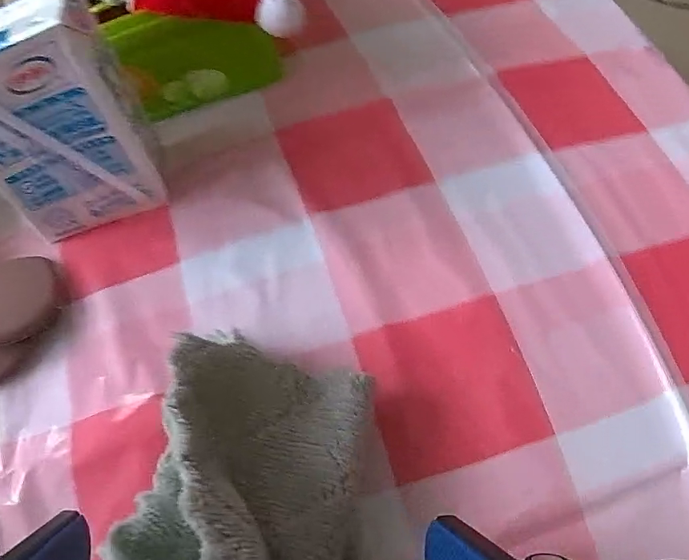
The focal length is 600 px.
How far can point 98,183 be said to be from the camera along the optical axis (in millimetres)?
237

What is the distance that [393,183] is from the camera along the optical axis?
24.7cm

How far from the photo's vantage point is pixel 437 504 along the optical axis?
178 mm

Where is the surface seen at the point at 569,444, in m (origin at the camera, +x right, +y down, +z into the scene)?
(0.076, 0.051, 0.182)

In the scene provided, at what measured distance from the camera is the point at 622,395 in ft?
0.618

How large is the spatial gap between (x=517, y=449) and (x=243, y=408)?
0.296ft

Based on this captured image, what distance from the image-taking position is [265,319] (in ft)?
0.725

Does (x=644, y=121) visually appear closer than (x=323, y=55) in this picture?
Yes

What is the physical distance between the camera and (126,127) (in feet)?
0.722

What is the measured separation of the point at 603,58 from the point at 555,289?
0.150 meters

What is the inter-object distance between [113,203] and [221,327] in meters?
0.082

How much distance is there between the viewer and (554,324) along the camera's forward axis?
206 mm

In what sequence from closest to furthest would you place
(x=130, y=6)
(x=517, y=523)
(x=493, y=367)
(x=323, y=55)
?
1. (x=517, y=523)
2. (x=493, y=367)
3. (x=130, y=6)
4. (x=323, y=55)

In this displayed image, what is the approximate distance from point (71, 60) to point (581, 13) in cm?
26.9

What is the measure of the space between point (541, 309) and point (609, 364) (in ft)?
0.104

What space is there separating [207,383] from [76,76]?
123mm

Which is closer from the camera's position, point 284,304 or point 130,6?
point 284,304

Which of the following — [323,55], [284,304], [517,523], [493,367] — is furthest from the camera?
[323,55]

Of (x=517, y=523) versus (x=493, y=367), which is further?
(x=493, y=367)

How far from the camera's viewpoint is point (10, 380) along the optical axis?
22.1 centimetres

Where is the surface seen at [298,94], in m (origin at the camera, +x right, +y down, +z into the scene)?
(-0.020, -0.092, 0.285)

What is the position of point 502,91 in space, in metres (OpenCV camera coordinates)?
(0.077, -0.091, 0.270)

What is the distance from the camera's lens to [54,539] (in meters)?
0.096
